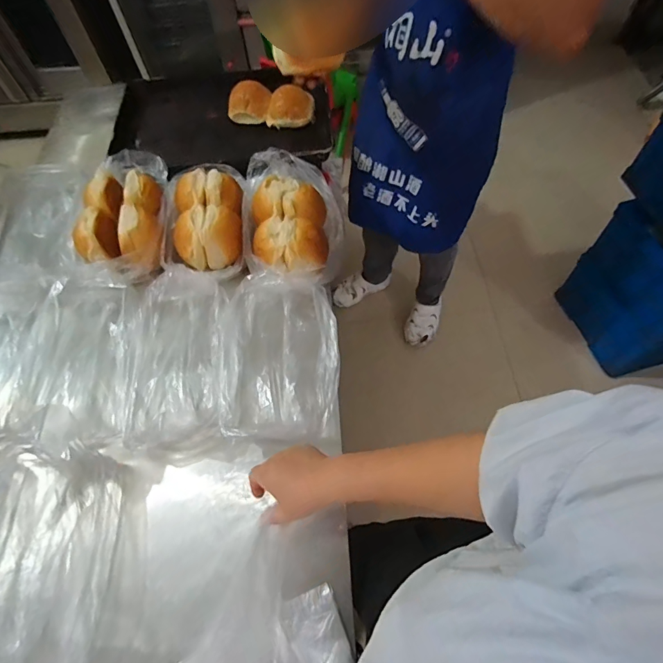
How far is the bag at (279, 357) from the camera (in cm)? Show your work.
Edge pixels: (279, 274), (279, 440)
True size ≈ 30.9 cm
Apparent size = 440 − 274 = 166 px
Focal length ≈ 400 px
Distance from the camera = focal length × true size ÷ apparent size = 400 × 30.9 ÷ 166 = 74.5 cm
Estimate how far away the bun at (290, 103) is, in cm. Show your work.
Edge pixels: (268, 107), (315, 106)
True size ≈ 13.2 cm
Apparent size = √((315 − 268)² + (107 − 106)²) = 47 px
Distance from the camera = focal length × true size ÷ apparent size = 400 × 13.2 ÷ 47 = 112.3 cm
